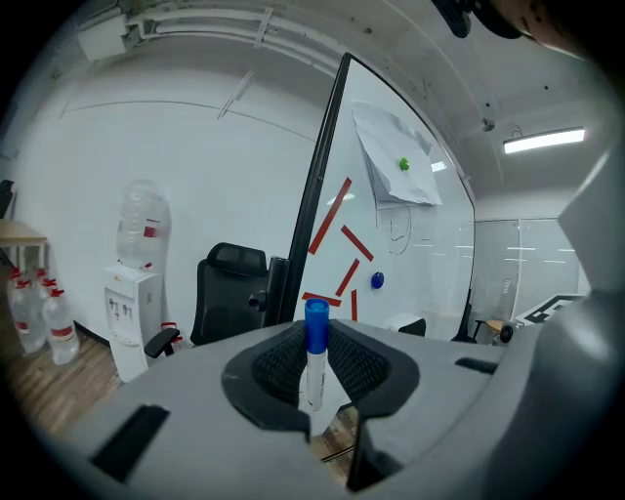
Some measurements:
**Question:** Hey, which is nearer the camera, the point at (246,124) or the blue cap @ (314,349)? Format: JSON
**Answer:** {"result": "blue cap @ (314,349)"}

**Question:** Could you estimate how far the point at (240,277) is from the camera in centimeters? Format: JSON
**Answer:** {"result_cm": 81.6}

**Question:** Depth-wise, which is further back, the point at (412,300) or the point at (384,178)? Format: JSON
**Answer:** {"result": "point at (412,300)"}

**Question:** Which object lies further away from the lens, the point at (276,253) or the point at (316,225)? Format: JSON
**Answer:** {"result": "point at (276,253)"}

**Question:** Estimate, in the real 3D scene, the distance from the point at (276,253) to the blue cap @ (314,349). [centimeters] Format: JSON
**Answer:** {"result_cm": 98.4}

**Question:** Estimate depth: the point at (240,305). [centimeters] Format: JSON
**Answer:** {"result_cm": 80.5}

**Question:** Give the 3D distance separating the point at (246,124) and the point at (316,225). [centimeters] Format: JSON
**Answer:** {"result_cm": 132.4}

